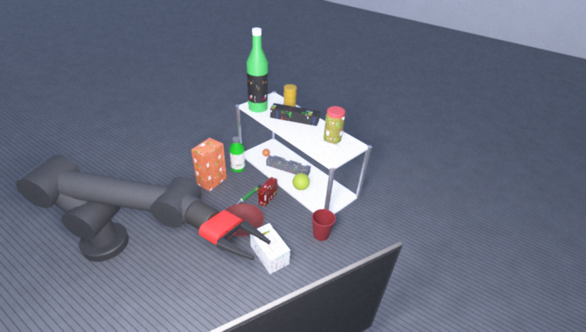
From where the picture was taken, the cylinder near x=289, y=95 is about 1.32 metres away.
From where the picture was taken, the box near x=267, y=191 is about 1.27 metres away.
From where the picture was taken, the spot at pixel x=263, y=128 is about 1.70 metres away.
